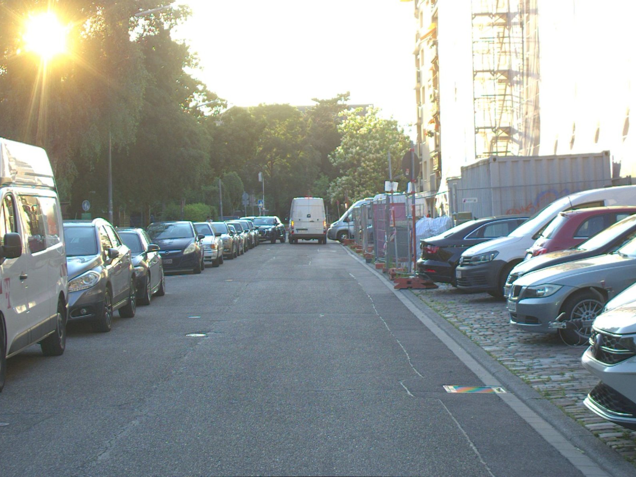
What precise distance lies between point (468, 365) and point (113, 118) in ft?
108

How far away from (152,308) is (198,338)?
6014mm

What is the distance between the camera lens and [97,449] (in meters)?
9.06

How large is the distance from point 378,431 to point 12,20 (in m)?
34.6

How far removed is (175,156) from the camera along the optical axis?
61.1 metres

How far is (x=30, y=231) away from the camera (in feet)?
44.4

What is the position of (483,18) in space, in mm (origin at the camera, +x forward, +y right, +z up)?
(48225, 5872, 7748)

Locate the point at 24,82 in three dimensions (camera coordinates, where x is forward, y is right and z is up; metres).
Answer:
(44.29, -9.56, 5.06)

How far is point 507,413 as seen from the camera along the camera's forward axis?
11217mm

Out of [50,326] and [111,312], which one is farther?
[111,312]

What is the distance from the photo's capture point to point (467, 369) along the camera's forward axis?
14294 mm

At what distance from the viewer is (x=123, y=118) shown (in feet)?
150

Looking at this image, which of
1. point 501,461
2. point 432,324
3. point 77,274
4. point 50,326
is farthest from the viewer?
point 432,324

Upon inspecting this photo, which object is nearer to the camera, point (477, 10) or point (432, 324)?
point (432, 324)

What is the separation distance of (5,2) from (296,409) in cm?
3765

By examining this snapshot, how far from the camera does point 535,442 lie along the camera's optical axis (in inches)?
378

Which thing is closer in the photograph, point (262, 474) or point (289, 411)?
point (262, 474)

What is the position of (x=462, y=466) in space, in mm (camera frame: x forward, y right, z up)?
(8662, 915, -1437)

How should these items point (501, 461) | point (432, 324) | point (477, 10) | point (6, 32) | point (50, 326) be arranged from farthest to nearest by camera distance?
1. point (477, 10)
2. point (6, 32)
3. point (432, 324)
4. point (50, 326)
5. point (501, 461)

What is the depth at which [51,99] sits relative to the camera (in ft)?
140

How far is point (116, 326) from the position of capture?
18520 millimetres

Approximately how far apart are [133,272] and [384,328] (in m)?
3.82

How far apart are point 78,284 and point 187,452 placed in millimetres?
7575
